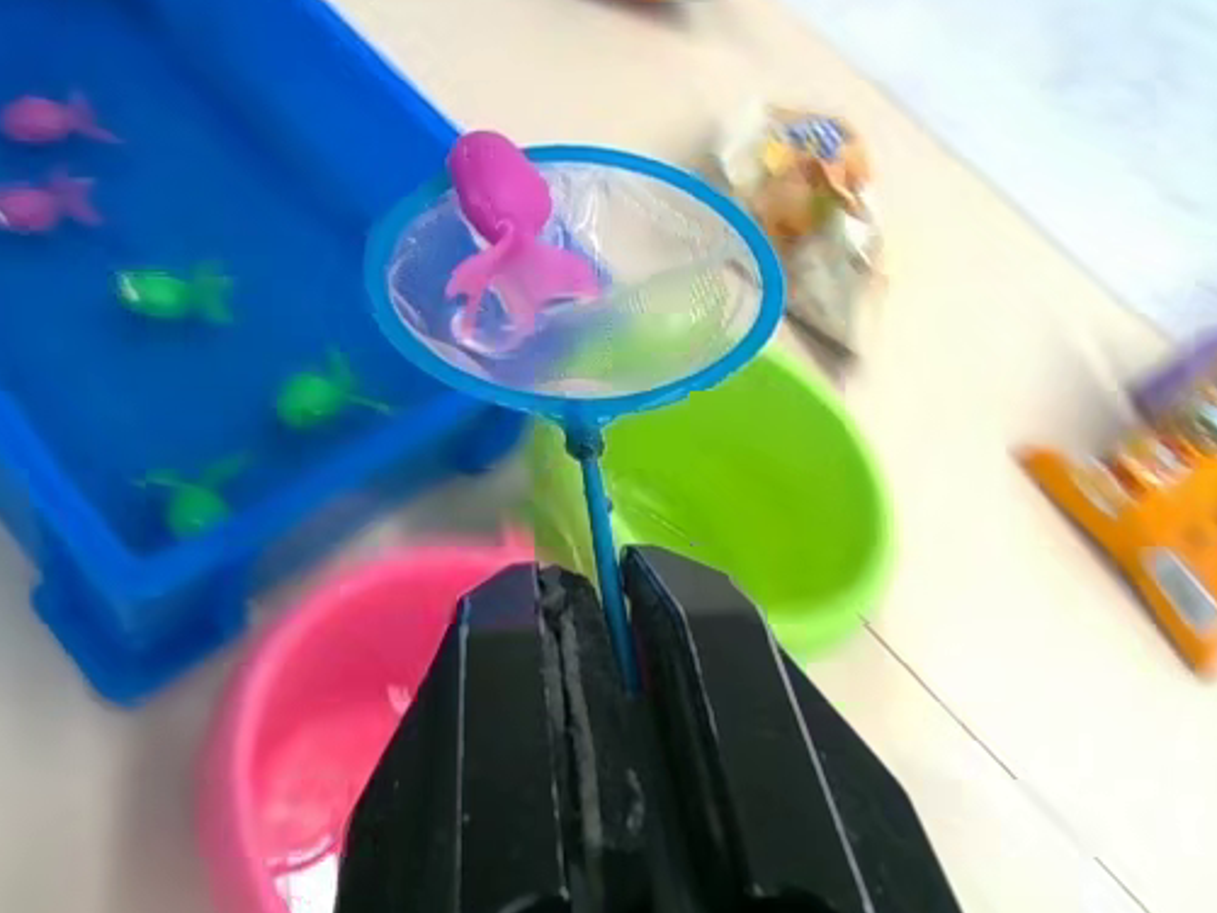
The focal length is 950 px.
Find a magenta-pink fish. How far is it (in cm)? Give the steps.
Location: (30, 120)
Edge pixels: (1, 117), (95, 117)
Size in the image = 95 - 1 = 94 px
Real size ≈ 3.2 cm
Distance = focal length × real size / size in the image = 950 × 3.2 / 94 = 32.3 cm
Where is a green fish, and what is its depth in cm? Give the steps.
Location: (154, 295)
Edge pixels: (120, 296), (224, 296)
Size in the image = 224 - 120 = 104 px
Real size ≈ 3.4 cm
Distance = focal length × real size / size in the image = 950 × 3.4 / 104 = 31.1 cm
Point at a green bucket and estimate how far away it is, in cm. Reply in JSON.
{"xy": [754, 477], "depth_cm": 34.5}
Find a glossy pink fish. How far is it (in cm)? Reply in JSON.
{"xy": [25, 210], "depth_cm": 31.0}
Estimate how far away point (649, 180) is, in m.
0.188
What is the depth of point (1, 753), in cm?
24.4
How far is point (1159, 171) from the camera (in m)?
0.687
